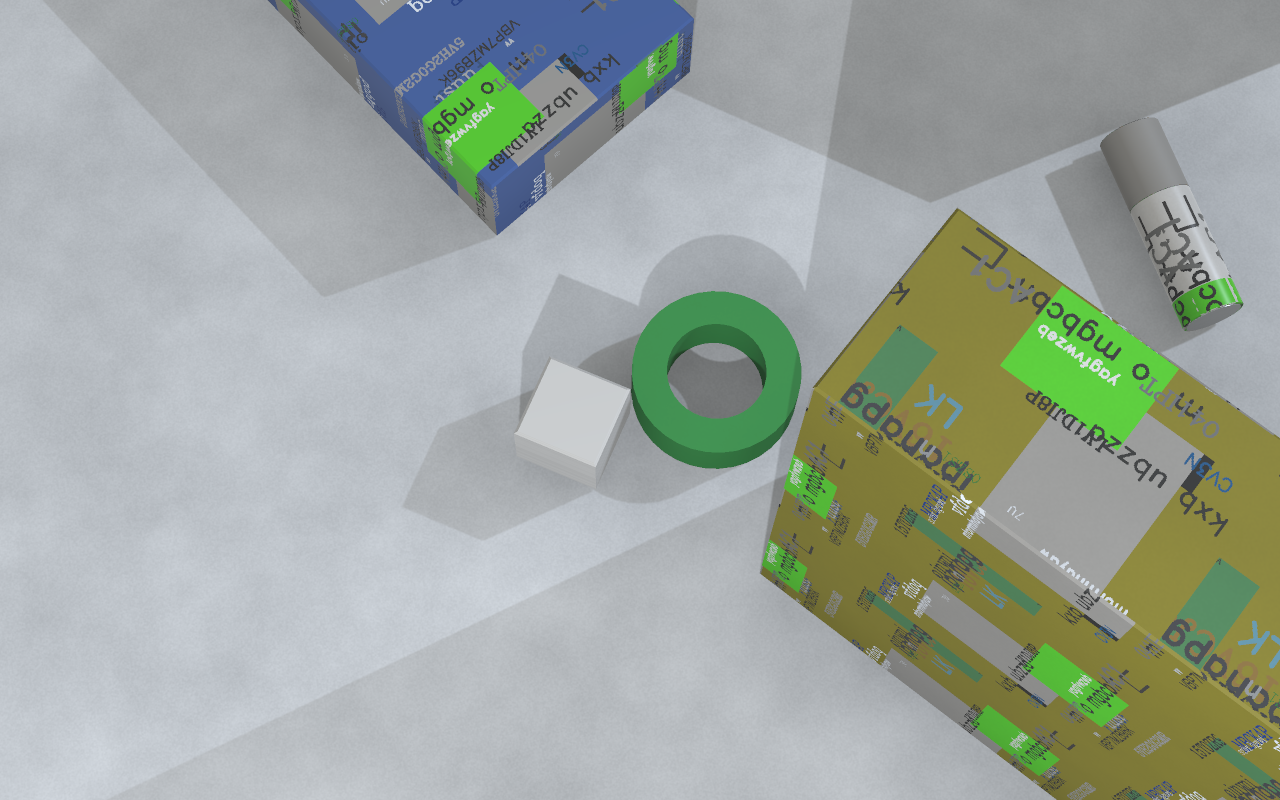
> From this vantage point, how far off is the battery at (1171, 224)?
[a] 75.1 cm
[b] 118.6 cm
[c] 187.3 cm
[a] 75.1 cm
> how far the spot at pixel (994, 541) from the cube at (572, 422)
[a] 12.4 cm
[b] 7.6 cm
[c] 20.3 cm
[c] 20.3 cm
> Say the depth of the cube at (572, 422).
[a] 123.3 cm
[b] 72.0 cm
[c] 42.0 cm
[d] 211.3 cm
[b] 72.0 cm
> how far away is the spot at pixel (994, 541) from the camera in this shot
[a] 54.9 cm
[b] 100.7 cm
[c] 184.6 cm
[a] 54.9 cm
